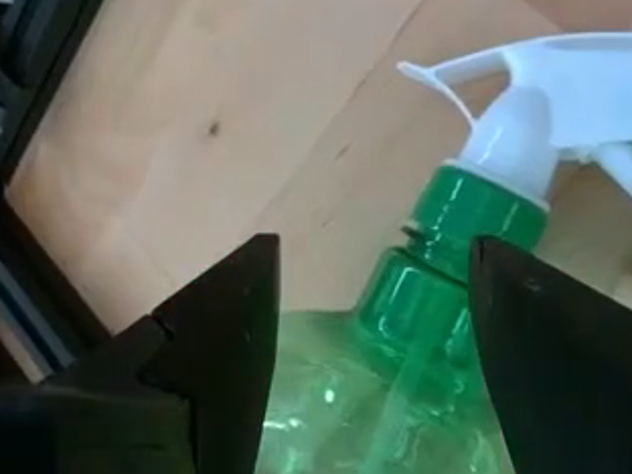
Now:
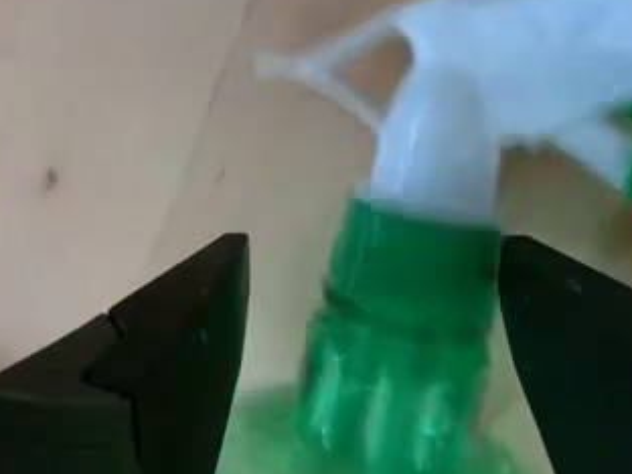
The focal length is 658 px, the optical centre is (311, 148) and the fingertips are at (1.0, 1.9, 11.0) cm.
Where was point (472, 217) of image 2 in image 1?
[529, 197]
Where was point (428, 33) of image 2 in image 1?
[524, 63]
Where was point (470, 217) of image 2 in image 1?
[528, 196]
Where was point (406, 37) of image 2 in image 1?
[508, 64]
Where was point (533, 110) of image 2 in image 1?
[588, 130]
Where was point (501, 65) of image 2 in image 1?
[572, 95]
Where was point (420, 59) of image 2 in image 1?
[514, 80]
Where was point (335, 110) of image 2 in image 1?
[444, 114]
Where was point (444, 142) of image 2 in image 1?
[519, 141]
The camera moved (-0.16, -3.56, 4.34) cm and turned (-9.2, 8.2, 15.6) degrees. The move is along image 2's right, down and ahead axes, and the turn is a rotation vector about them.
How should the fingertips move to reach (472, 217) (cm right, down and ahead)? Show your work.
Match in image 1: (529, 197)
Lens distortion: small
Without the rotation = (529, 197) rotated by (9.2, -8.2, -15.6) degrees = (422, 46)
Shift in y = 46 - 217 = -171 px
Pixels from centre = 46 - 148 = -102 px
Depth = (focal length * move down - pixels from centre * move ahead) / shift = (658 * (-3.56) - (-102) * 4.34) / (-171) = (-2342.48 - (-442.68)) / (-171) = -1899.8 / (-171) = 11.1 cm
Right of the camera = (x - centre x) * depth / focal length = (472 - 311) * 11.1 / 658 = 2.7 cm
Down from the camera = (y - centre y) * depth / focal length = (217 - 148) * 11.1 / 658 = 1.2 cm
From the fingertips = (right, down, depth) - fingertips = (2.7, 1.2, 11.1) - (1.0, 1.9, 11.0) = (1.7, -0.7, 0.1) cm
Between the fingers? yes
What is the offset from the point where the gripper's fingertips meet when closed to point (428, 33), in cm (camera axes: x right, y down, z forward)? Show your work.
Match in image 1: (524, 63)
Lens distortion: small
Without the rotation = (524, 63) rotated by (9.2, -8.2, -15.6) degrees = (386, -85)
Shift in y = -85 - 33 = -118 px
Pixels from centre = -85 - 148 = -233 px
Depth = (focal length * move down - pixels from centre * move ahead) / shift = (658 * (-3.56) - (-233) * 4.34) / (-118) = (-2342.48 - (-1011.22)) / (-118) = -1331.26 / (-118) = 11.3 cm
Right of the camera = (x - centre x) * depth / focal length = (428 - 311) * 11.3 / 658 = 2.0 cm
Down from the camera = (y - centre y) * depth / focal length = (33 - 148) * 11.3 / 658 = -2.0 cm
From the fingertips = (right, down, depth) - fingertips = (2.0, -2.0, 11.3) - (1.0, 1.9, 11.0) = (1.0, -3.9, 0.3) cm
Between the fingers? no
